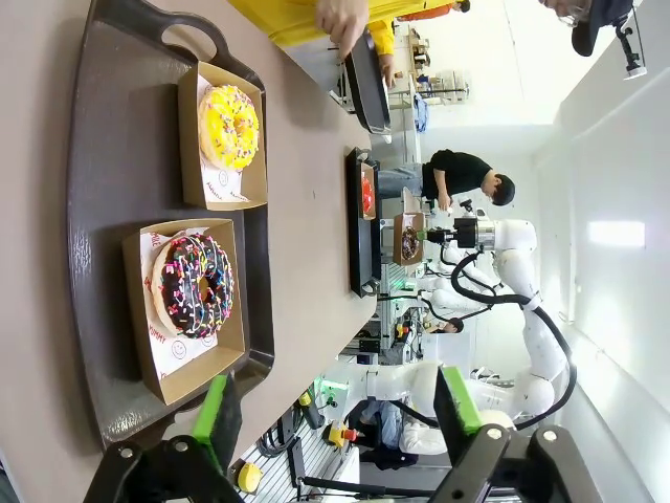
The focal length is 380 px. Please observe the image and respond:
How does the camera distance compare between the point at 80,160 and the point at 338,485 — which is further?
the point at 338,485

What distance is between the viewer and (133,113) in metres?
0.28

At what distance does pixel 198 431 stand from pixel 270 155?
0.49 m

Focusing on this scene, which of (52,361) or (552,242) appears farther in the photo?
(552,242)

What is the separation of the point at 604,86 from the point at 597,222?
1256 millimetres

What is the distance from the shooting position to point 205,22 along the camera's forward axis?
31.2 cm

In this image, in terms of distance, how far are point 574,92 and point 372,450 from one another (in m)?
4.18

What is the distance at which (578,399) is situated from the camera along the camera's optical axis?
2.91 m

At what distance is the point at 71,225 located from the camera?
227 mm

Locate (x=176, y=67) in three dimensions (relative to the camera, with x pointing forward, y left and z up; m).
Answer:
(0.327, 0.160, 0.191)

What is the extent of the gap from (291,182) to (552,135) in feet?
14.97

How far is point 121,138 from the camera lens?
0.27m

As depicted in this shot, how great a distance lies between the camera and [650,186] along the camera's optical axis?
77.81 inches

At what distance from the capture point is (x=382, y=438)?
10.036ft

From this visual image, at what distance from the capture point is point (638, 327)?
211.1 centimetres

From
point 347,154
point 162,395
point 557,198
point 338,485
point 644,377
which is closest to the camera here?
point 162,395

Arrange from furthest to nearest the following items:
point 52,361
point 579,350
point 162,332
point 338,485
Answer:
point 579,350
point 338,485
point 162,332
point 52,361

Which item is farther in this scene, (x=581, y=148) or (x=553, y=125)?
(x=553, y=125)

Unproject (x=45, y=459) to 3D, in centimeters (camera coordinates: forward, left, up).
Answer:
(18.2, 20.3, -14.2)

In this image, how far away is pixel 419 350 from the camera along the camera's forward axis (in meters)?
3.07

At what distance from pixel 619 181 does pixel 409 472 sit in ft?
11.14

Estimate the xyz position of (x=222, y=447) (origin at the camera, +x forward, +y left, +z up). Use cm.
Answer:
(10.1, 3.4, -5.8)

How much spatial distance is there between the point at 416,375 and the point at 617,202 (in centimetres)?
264.6
